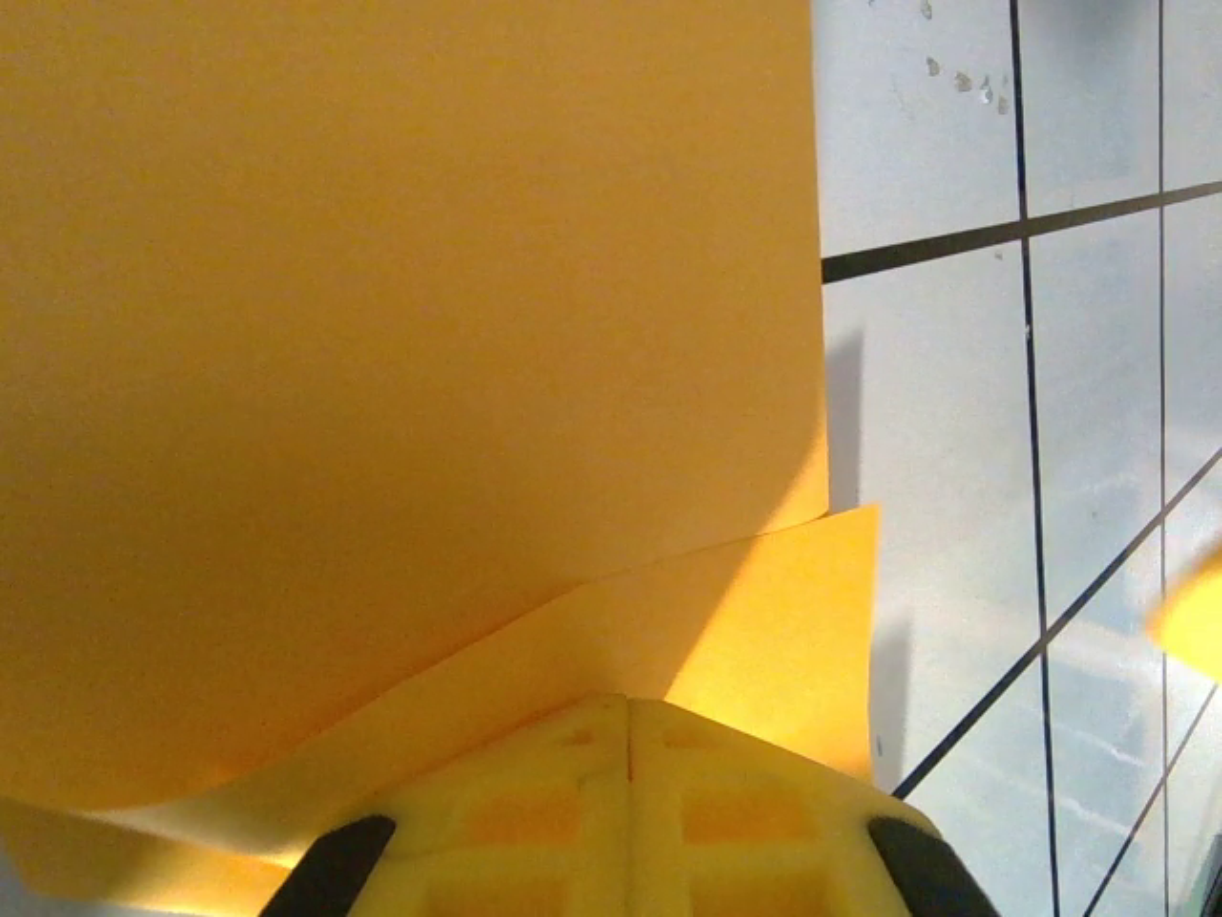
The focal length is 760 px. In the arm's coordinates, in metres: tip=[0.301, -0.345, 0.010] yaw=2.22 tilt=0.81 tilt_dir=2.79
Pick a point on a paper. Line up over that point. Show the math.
Paper: pixel (384, 287)
Spot straight below the gripper: (615, 736)
Error right in the image: about -0.031 m
Error up in the image: about 0.052 m
Image right, in the arm's axes = (cos(yaw), sin(yaw)) = (cos(2.22), sin(2.22)) = (-0.605, 0.797)
Image up, in the arm's axes = (-sin(yaw), cos(yaw)) = (-0.797, -0.605)
Move = error right * image right + error up * image up = -0.031 * (-0.605, 0.797) + 0.052 * (-0.797, -0.605) = (-0.023, -0.056) m
Target = tip + move = (0.301, -0.345) + (-0.023, -0.056) = (0.278, -0.401) m
Length of the move = sqrt((-0.023)^2 + (-0.056)^2) = 0.061 m
Already lined up (within 0.02 m)? 0.061 >= 0.02, so no
